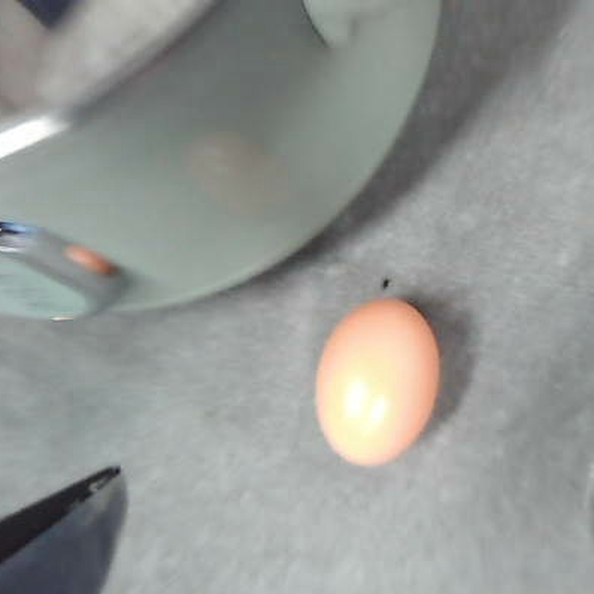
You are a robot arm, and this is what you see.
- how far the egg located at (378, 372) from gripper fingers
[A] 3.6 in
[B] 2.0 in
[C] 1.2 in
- [A] 3.6 in
